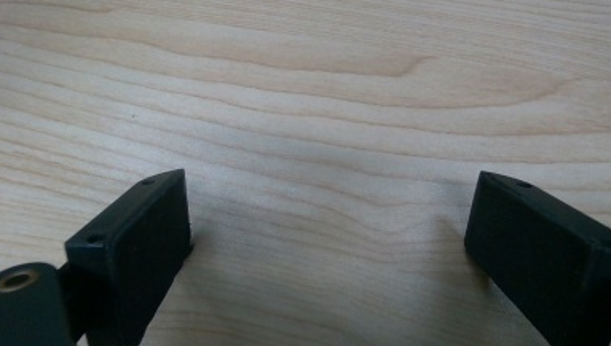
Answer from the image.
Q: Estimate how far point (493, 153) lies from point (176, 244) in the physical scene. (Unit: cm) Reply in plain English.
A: About 10.2 cm.
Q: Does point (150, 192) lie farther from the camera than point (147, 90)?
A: No
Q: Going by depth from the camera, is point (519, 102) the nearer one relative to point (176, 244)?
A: No
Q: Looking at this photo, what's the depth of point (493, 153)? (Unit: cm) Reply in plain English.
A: I'd say 11.7 cm.
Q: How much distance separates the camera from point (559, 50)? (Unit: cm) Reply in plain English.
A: That's 14.0 cm.
